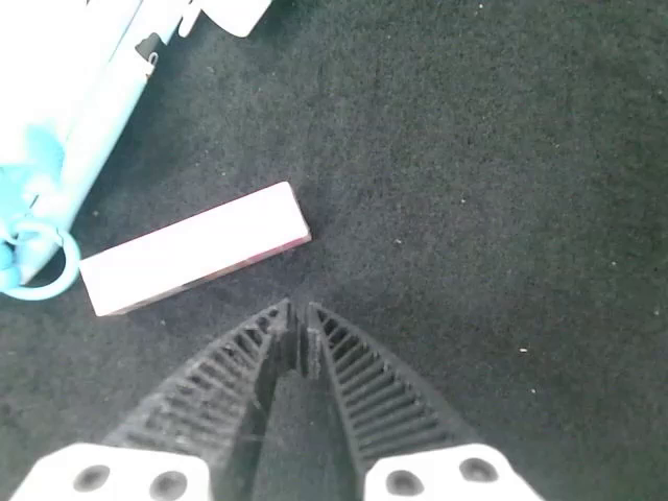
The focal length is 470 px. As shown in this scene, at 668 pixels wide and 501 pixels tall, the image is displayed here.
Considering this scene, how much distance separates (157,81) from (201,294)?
0.07 m

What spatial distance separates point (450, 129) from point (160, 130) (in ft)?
0.32

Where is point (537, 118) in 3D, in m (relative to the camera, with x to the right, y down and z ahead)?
(0.067, -0.041, 0.154)

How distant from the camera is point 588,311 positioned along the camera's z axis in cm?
15.1

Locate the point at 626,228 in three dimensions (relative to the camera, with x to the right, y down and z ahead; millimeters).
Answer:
(96, -5, 153)

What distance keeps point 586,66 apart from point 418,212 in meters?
0.07

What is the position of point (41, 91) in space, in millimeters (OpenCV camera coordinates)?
(-94, -51, 157)

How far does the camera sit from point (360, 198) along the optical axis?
15.8cm

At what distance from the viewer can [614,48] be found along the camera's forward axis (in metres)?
0.15

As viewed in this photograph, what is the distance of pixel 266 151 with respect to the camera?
16.0 cm

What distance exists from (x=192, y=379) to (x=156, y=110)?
101 mm

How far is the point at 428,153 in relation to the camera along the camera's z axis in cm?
15.6

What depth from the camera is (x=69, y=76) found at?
0.16m

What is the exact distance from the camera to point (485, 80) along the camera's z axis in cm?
15.7

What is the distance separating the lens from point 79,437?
0.512 feet

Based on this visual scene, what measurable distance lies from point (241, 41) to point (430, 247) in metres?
0.10

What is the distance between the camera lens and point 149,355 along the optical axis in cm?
15.8
